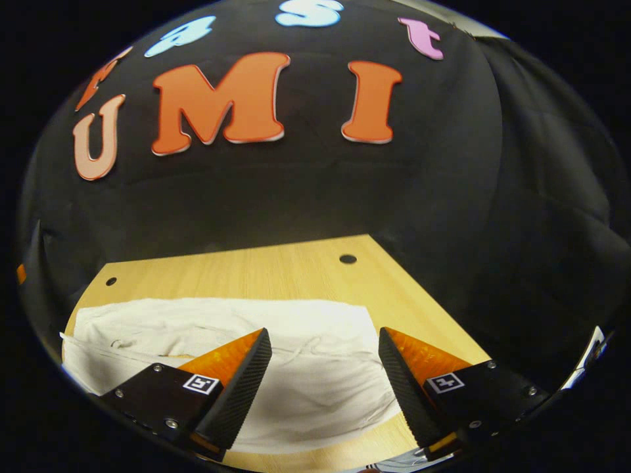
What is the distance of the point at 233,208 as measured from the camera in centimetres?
62.9

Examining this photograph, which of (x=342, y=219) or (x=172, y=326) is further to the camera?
(x=342, y=219)

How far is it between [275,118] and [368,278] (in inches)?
21.66

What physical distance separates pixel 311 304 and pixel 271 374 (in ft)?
0.712

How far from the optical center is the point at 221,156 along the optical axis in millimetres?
522

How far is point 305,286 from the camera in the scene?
1.814 ft

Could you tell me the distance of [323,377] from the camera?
0.948 ft

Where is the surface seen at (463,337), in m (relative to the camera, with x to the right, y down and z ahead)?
(0.322, 0.235, 0.335)

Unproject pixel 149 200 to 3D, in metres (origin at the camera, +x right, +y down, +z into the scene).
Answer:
(-0.532, -0.149, 0.538)

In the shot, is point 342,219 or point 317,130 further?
point 342,219

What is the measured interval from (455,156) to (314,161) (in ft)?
1.591

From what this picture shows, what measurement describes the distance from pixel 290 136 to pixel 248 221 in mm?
326

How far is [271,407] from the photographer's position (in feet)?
0.738

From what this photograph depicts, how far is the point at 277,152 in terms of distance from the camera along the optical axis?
54.5cm

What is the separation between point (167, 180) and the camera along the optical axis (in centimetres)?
52.3

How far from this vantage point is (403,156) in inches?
23.10

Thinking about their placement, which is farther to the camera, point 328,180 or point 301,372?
point 328,180
